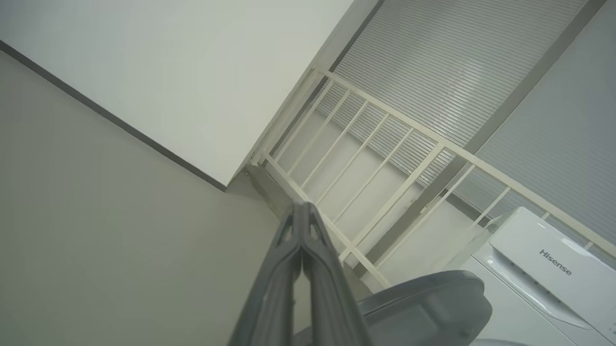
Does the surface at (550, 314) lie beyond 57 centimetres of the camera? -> Nope
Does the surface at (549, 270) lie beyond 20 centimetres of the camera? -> Yep
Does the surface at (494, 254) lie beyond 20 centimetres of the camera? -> Yep
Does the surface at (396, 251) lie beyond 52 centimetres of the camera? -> Yep
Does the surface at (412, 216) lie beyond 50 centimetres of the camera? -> Yep
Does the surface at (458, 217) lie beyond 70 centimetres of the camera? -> Yep
